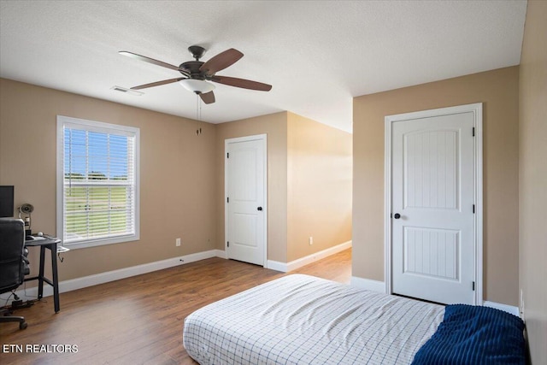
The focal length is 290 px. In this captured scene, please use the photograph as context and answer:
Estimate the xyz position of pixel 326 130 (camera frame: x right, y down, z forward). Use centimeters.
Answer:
(100, -99, 557)

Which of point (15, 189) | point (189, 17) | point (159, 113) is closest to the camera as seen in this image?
point (189, 17)

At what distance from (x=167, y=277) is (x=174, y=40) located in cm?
322

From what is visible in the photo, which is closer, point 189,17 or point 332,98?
point 189,17

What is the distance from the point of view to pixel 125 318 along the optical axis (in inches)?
115

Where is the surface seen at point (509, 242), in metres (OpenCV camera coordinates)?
(2.31, 0.58, 2.86)

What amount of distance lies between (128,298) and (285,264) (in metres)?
2.19

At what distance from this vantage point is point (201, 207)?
17.5ft

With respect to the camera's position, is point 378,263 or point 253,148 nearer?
point 378,263

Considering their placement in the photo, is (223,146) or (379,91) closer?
(379,91)

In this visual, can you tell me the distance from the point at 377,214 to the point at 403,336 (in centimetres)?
207

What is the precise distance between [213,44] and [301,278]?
2244 mm

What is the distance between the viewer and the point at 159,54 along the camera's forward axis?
8.53 feet

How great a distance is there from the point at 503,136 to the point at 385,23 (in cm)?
180

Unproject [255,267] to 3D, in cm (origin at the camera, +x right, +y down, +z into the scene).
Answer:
(-29, 139, 482)

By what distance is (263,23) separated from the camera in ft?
7.02

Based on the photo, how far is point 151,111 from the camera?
4578 millimetres

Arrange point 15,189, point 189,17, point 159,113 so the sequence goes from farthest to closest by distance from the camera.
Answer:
1. point 159,113
2. point 15,189
3. point 189,17

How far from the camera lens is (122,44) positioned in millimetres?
2412

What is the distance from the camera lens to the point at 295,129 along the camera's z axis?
4.77m

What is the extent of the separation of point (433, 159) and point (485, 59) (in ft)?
3.49

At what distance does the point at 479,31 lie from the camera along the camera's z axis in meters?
2.23

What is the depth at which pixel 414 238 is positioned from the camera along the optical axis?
134 inches
